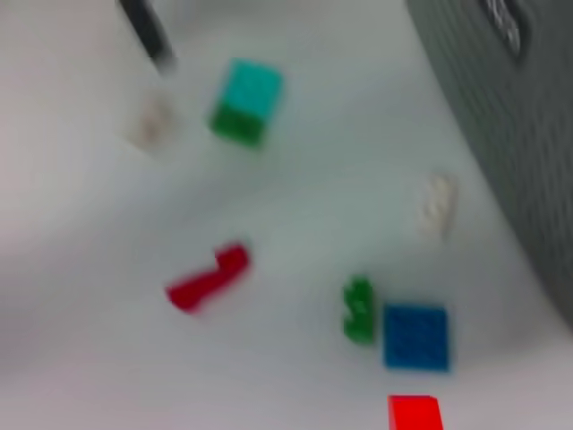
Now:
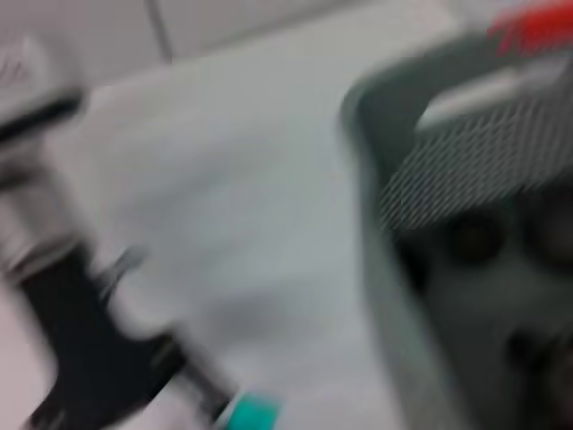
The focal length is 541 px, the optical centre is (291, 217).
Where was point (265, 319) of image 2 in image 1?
[246, 33]
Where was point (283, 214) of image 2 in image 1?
out of view
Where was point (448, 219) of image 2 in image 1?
out of view
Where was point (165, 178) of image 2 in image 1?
out of view
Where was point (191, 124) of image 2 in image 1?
out of view
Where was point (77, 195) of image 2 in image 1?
out of view
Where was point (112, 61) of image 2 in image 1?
out of view
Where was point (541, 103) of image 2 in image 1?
out of view
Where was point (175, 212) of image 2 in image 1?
out of view
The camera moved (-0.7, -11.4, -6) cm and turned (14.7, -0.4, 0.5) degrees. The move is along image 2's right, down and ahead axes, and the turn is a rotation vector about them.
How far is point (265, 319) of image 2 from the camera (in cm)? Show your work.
Match in image 1: (246, 33)
Lens distortion: small
With the camera's turn undone = (246, 33) rotated by (-14.7, 0.4, -0.5) degrees = (251, 179)
Disparity in y = 179 - 319 = -140 px
Pixels from centre = 179 - 217 = -38 px
Depth = (focal length * move down - pixels from centre * move ahead) / disparity = (541 * (-11.4) - (-38) * (-6)) / (-140) = (-6167.4 - 228) / (-140) = -6395.4 / (-140) = 45.7 cm
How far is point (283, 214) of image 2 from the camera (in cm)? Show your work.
Match in image 1: out of view, so can't triangulate
Depth by eye ~ 52.0 cm
